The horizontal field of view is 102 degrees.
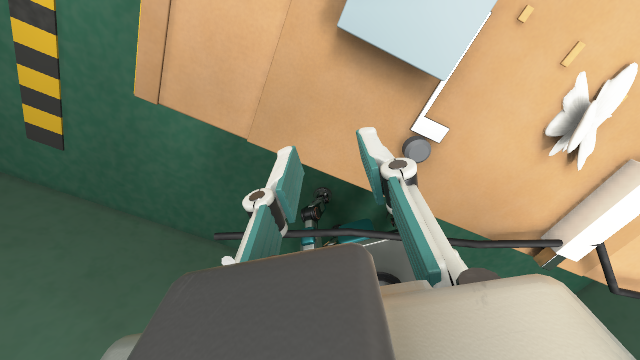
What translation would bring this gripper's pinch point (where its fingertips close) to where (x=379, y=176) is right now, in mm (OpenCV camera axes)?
(24, 9, -41)

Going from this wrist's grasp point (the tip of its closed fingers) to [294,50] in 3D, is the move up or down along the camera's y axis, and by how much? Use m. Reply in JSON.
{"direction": "up", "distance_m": 0.180}

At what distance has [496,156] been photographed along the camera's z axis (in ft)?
1.491

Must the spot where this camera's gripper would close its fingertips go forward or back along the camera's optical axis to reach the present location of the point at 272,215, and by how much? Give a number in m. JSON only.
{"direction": "back", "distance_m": 0.039}

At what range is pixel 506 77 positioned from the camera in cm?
39.1

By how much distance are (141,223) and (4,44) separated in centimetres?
93.1

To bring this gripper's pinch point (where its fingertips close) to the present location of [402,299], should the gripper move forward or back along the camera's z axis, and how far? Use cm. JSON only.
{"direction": "back", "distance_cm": 12.3}

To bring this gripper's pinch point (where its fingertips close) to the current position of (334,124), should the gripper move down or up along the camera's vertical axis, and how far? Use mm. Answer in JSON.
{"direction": "up", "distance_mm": 83}

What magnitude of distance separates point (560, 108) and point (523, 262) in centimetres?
155.5

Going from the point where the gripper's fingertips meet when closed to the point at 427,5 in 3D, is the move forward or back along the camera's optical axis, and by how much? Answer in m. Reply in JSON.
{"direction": "forward", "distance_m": 0.135}

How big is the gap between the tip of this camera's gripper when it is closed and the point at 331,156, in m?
0.293

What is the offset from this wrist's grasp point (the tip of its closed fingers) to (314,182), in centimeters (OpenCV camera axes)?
(-3.4, 2.3, 115.6)

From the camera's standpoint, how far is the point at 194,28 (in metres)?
0.375

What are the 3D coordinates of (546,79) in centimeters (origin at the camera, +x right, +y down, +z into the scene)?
(34.3, -15.2, 39.1)

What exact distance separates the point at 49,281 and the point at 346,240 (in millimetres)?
1226

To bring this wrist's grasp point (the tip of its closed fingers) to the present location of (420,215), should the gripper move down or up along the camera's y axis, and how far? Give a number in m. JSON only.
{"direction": "down", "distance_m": 0.023}

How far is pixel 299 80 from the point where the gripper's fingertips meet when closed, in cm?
27.3

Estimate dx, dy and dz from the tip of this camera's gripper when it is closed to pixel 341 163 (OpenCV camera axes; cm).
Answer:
(3.3, -1.9, 29.7)

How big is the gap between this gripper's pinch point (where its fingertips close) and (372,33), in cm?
23.8

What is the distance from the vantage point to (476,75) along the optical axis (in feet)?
1.283
